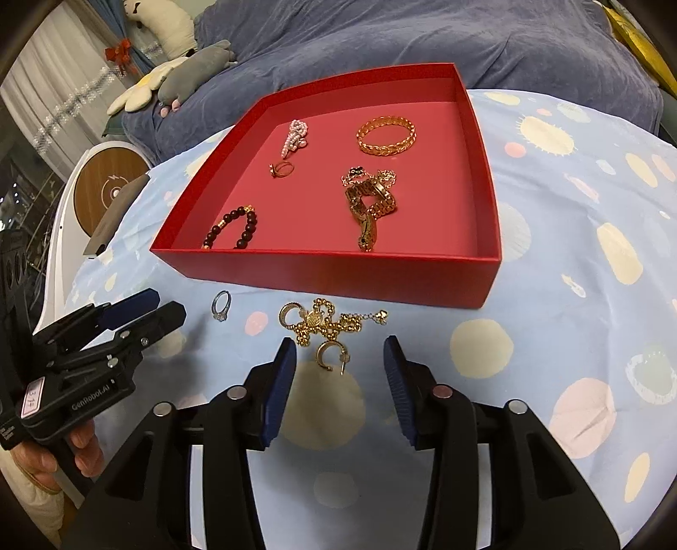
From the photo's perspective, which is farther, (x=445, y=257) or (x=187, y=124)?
(x=187, y=124)

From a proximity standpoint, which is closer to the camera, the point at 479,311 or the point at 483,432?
the point at 483,432

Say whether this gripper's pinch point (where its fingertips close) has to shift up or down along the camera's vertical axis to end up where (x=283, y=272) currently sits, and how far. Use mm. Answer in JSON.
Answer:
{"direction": "up", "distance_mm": 38}

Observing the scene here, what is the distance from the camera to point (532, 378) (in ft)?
0.323

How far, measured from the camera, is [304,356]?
144 mm

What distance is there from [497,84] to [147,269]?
852 mm

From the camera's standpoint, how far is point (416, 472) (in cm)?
9.5

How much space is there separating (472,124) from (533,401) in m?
0.167

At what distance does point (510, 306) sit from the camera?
0.396ft

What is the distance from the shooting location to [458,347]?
121 millimetres

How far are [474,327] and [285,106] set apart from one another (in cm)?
32.3

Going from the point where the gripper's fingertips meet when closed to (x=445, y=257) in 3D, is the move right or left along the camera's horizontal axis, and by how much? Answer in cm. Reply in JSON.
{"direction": "right", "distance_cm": 3.8}

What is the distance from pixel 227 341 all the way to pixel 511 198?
0.225 metres

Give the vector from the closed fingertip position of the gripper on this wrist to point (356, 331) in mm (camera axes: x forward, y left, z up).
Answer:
(13, -8, 5)

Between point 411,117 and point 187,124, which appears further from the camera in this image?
point 187,124

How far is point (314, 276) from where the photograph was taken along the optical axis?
0.137 meters

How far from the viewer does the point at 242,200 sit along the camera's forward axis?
241 millimetres

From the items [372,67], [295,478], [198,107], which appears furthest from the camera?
[198,107]

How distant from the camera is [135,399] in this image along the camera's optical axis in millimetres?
163

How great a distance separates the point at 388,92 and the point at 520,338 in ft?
0.886

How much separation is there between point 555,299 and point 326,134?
25.9 cm

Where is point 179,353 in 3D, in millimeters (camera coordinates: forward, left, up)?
(174, 128, -63)

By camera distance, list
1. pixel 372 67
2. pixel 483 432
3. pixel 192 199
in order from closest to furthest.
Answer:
1. pixel 483 432
2. pixel 192 199
3. pixel 372 67

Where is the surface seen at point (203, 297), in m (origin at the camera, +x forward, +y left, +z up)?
(0.194, 0.111, -0.019)

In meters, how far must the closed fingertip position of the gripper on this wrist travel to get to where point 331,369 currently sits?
0.017

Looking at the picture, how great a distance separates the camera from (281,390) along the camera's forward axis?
3.46 inches

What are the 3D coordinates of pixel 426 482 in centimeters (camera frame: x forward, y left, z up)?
(9.1, -4.2, -10.0)
